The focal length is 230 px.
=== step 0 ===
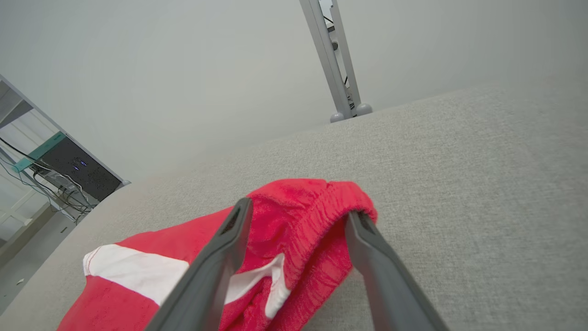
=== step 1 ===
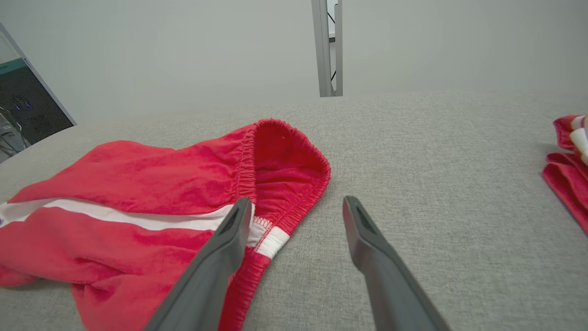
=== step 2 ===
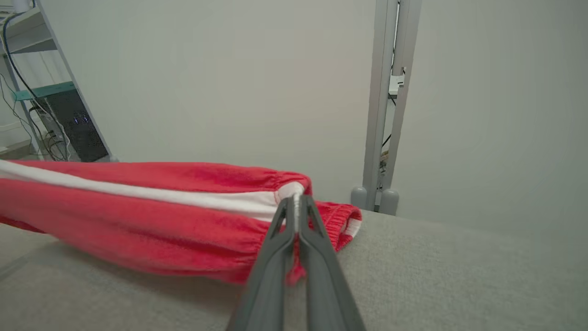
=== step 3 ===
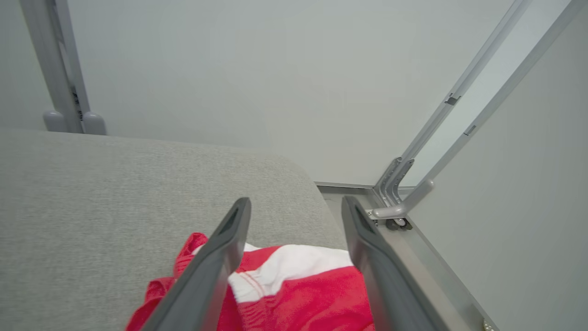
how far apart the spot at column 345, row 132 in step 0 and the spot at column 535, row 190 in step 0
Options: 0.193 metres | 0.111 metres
0.193 metres
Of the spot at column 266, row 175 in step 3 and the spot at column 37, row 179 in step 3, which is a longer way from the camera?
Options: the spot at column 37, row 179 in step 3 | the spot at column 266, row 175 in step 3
the spot at column 266, row 175 in step 3
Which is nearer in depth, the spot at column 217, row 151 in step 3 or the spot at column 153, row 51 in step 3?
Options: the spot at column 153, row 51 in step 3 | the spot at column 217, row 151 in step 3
the spot at column 217, row 151 in step 3
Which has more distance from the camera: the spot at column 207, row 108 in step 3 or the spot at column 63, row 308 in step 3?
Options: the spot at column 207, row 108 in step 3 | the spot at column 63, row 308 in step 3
the spot at column 207, row 108 in step 3
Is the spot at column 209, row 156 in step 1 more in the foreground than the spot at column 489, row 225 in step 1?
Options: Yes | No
No
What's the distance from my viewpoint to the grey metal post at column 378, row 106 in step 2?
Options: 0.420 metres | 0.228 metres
0.420 metres
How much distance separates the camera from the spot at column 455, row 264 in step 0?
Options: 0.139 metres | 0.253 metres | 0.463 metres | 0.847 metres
0.139 metres
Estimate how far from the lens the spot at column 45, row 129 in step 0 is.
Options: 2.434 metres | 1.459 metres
1.459 metres
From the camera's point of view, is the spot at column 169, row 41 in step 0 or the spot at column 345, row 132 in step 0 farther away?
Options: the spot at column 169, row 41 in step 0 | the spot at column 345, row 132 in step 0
the spot at column 169, row 41 in step 0
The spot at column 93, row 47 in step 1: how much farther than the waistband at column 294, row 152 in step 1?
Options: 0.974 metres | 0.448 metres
0.448 metres
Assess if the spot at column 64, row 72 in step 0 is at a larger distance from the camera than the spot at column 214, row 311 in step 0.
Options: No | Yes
Yes
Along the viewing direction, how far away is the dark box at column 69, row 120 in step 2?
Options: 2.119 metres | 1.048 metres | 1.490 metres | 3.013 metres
1.048 metres
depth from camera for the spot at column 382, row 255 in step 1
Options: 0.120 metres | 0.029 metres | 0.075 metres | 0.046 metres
0.075 metres
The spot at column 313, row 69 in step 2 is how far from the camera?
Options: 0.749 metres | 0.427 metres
0.427 metres
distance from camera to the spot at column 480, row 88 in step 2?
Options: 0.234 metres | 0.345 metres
0.345 metres
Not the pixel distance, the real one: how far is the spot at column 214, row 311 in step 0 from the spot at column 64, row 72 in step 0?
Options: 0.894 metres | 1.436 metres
0.894 metres
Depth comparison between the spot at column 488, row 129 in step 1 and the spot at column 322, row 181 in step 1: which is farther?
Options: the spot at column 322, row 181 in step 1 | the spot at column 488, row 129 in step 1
the spot at column 488, row 129 in step 1
